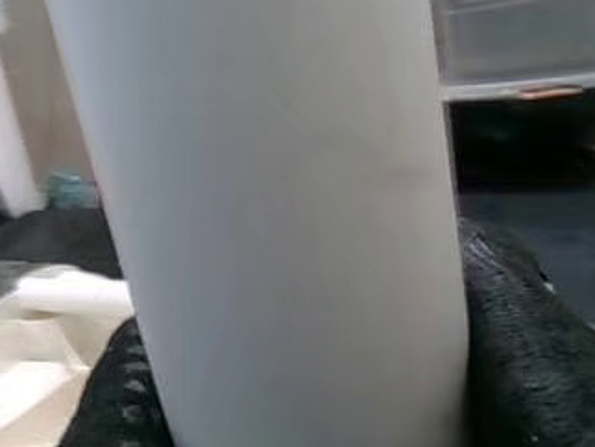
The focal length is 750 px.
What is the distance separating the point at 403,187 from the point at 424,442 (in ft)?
0.08

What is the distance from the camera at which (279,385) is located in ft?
0.20

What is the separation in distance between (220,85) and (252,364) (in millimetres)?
22

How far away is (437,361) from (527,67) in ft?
3.21

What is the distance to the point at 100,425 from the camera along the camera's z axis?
0.216 ft

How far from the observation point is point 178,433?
2.62 inches

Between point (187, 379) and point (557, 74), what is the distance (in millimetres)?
991

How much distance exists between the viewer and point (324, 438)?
6.3 centimetres

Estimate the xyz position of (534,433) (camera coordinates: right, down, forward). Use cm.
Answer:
(1.9, 1.7, 5.9)

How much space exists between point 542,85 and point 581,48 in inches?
2.56

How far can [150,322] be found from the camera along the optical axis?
0.213ft

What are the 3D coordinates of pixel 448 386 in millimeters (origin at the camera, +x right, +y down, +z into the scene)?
(14, 15, 67)

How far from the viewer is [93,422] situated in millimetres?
66

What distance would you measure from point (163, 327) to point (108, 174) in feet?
0.05

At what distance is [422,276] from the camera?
6.4 centimetres

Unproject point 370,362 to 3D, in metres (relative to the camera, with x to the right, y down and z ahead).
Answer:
(0.006, 0.012, 0.062)

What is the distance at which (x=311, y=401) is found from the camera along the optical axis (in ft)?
0.20

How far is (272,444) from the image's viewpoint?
0.205 feet
